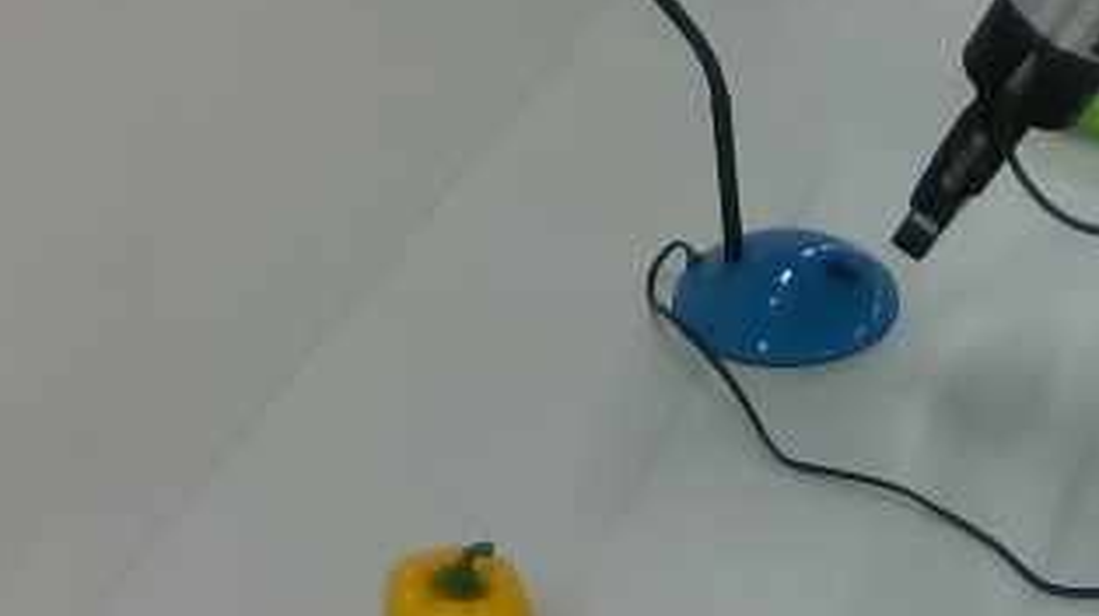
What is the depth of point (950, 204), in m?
1.16
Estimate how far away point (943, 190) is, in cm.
114.8
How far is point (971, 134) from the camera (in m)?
1.15
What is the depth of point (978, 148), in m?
1.15
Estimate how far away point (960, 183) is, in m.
1.14
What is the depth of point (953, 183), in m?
1.14
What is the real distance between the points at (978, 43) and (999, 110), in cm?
3.7
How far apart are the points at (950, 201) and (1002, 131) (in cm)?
4.7
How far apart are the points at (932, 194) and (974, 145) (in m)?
0.04
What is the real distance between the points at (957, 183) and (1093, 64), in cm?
9.4
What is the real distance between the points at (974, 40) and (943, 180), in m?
0.08
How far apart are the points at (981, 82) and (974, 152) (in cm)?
3.8
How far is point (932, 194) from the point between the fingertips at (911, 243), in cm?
8.5
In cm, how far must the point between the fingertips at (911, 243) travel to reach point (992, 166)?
8.8
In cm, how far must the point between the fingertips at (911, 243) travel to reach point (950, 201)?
9.3
